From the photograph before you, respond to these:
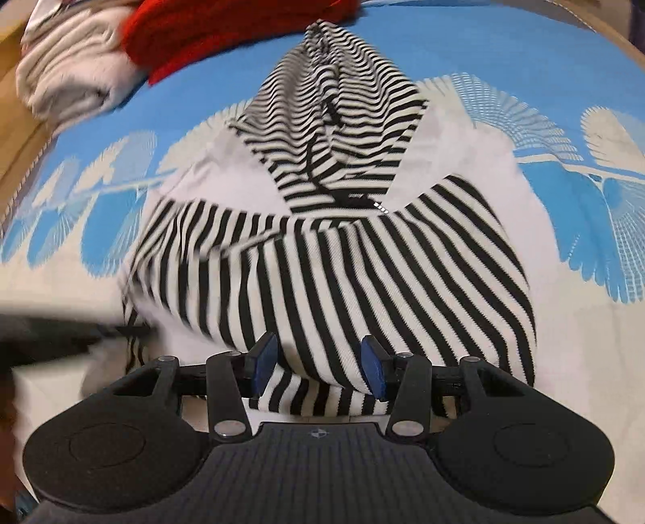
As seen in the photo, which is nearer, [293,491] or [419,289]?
[293,491]

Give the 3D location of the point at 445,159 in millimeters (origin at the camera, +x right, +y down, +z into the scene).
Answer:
(119, -107, 256)

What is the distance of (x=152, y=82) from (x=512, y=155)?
80.3 cm

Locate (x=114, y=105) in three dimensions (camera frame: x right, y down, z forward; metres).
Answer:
(-0.559, -0.452, 0.583)

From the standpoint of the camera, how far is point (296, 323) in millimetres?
219

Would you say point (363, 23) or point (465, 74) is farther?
point (363, 23)

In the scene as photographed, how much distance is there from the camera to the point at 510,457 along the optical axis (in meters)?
0.04

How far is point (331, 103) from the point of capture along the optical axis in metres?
0.31

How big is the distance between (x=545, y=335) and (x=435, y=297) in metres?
0.09

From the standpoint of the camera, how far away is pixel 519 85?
29.5 cm

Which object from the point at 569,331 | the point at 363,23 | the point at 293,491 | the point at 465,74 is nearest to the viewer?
the point at 293,491

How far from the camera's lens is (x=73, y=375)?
25.8 centimetres

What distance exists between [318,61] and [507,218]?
0.33 meters

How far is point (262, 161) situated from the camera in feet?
0.99

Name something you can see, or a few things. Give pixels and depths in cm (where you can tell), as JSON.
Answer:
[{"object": "red cloth", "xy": [226, 28], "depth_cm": 47.9}, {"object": "white cloth", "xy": [68, 76]}, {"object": "sheet", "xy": [524, 53], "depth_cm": 33.1}, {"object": "striped garment", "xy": [322, 274], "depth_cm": 23.4}]

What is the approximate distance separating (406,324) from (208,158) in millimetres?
288

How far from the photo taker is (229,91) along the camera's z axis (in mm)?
432

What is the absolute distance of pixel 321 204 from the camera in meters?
0.26
